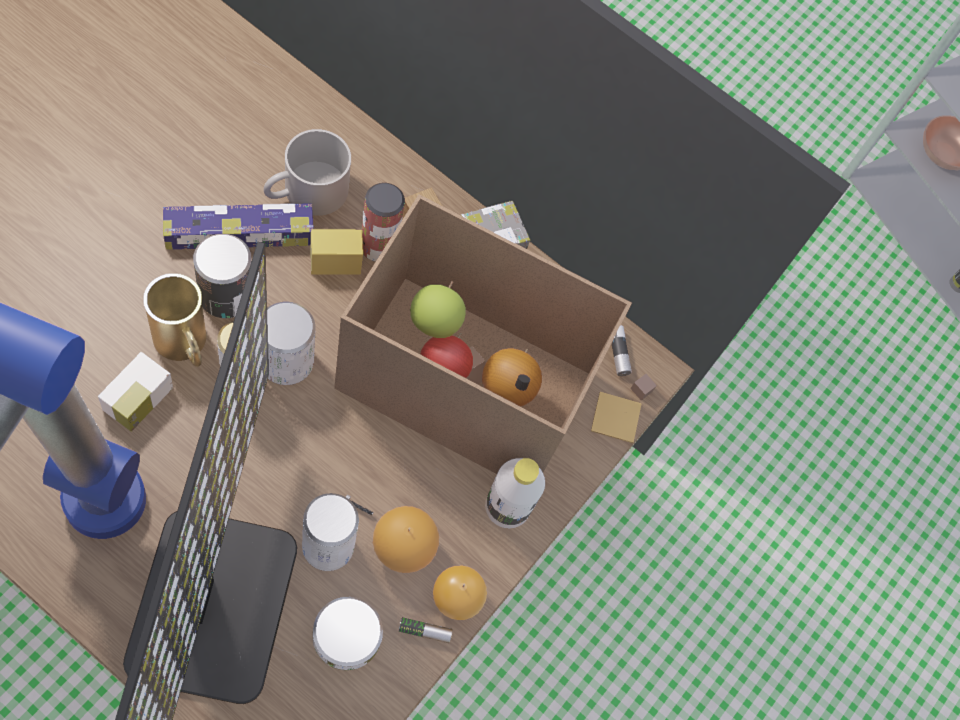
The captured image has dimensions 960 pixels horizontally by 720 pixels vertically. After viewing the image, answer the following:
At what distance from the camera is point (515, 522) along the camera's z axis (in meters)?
1.630

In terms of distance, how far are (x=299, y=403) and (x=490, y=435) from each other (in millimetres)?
275

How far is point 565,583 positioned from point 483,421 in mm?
918

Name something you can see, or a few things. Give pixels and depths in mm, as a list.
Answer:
- box (238, 223): 1735 mm
- can (381, 217): 1670 mm

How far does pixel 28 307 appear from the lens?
168.4cm

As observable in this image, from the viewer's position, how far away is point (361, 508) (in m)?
1.626

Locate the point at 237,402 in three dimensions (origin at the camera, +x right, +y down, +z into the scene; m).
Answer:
(-0.255, 0.045, 1.324)

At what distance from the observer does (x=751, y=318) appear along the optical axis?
8.819ft

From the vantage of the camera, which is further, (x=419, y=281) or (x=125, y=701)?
(x=419, y=281)

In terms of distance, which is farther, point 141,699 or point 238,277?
point 238,277

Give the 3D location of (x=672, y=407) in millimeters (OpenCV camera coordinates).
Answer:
(353, 87, 2308)

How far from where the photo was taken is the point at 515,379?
1.627 meters

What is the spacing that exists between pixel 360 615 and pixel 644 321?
842mm

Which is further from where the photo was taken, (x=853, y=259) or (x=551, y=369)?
(x=853, y=259)

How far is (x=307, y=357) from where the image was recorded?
5.369 ft

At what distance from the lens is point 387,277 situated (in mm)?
1638

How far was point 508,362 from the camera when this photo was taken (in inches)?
64.32

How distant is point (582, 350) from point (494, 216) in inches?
8.55
